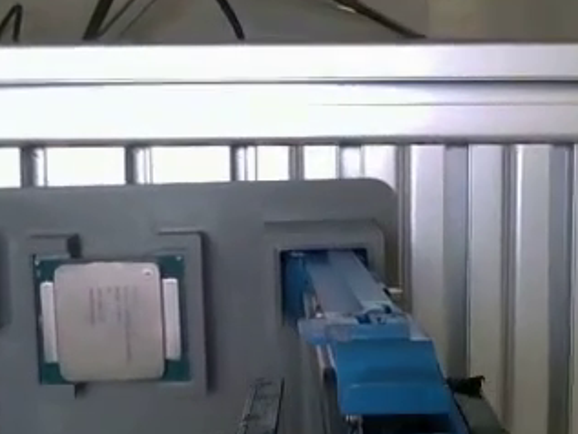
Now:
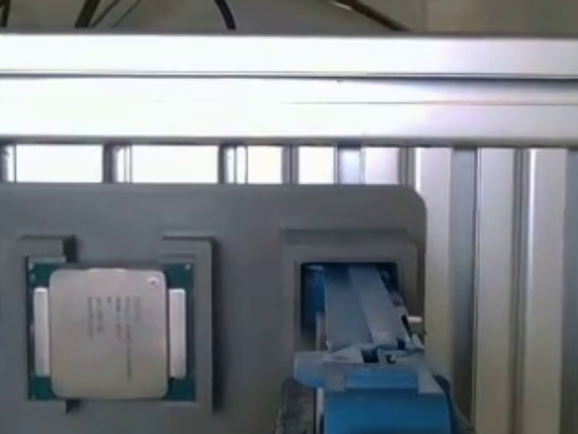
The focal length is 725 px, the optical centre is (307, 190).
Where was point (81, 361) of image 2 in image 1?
[85, 348]
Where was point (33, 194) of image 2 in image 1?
[38, 197]
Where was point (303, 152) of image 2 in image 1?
[295, 151]
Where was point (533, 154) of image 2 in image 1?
[520, 149]
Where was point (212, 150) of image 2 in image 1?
[209, 150]
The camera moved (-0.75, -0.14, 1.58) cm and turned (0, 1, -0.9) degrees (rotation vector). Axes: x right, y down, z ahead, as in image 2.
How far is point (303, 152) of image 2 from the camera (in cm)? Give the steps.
In image 1: (295, 151)
Lens distortion: small
Corrected for the turn = (295, 151) rotated by (0, -1, 0.9) degrees = (283, 151)
Shift in x = 283 - 303 = -20 px
Pixels from centre = 283 - 307 = -24 px
Depth = (focal length * move right - pixels from centre * move ahead) / shift = (725 * (-0.75) - (-24) * 1.58) / (-20) = (-543.75 - (-37.92)) / (-20) = -505.83 / (-20) = 25.3 cm
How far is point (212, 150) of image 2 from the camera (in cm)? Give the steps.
In image 1: (209, 150)
Lens distortion: small
Corrected for the turn = (209, 150) rotated by (0, -1, 0.9) degrees = (197, 148)
Shift in x = 197 - 212 = -15 px
Pixels from centre = 197 - 307 = -110 px
Depth = (focal length * move right - pixels from centre * move ahead) / shift = (725 * (-0.75) - (-110) * 1.58) / (-15) = (-543.75 - (-173.8)) / (-15) = -369.95 / (-15) = 24.7 cm
